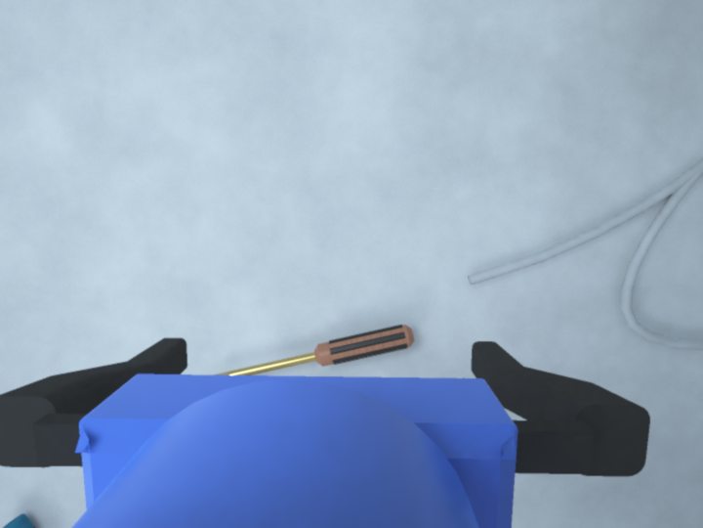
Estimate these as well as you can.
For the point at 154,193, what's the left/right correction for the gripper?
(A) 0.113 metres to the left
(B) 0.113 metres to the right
(A)
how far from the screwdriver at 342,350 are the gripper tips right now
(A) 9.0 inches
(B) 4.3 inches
(B)
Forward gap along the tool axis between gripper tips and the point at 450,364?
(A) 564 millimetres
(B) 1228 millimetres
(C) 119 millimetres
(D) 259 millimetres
(C)
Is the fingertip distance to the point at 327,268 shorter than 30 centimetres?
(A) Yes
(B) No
(A)
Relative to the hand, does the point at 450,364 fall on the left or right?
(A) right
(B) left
(A)
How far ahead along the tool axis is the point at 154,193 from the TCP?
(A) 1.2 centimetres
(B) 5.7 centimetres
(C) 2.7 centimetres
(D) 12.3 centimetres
(D)
